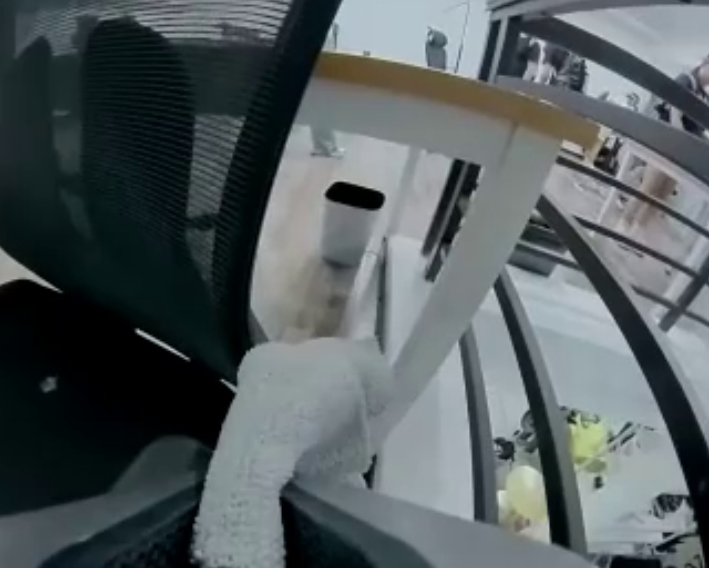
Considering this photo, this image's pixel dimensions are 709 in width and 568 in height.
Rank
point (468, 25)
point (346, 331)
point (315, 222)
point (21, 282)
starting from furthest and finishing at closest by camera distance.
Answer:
1. point (468, 25)
2. point (315, 222)
3. point (346, 331)
4. point (21, 282)

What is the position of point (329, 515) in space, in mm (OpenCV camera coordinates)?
(-3, 58, 75)

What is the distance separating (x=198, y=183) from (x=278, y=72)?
83 mm

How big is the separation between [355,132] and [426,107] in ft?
0.23

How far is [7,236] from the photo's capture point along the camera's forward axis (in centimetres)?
27.7

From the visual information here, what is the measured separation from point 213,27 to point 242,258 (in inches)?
5.69

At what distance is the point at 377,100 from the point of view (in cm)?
28.9

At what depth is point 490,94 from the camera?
0.899 ft

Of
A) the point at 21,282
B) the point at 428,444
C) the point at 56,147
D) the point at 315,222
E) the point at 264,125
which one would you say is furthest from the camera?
the point at 315,222

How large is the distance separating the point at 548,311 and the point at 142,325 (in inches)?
54.33

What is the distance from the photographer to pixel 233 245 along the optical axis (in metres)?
0.20

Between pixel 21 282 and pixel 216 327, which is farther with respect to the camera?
pixel 21 282

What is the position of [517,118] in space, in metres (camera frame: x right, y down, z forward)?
(0.148, -0.142, 0.285)

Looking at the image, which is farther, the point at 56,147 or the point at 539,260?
the point at 539,260

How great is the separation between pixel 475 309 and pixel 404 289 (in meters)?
0.76

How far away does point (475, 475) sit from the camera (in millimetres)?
515

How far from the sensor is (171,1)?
163mm

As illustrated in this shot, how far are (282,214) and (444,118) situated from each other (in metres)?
1.41

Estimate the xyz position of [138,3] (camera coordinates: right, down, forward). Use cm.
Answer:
(-13.5, -20.6, 16.6)

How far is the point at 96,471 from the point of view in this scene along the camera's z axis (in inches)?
8.25

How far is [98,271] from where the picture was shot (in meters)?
0.26

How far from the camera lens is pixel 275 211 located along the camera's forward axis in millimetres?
1630

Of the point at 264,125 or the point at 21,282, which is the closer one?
the point at 264,125
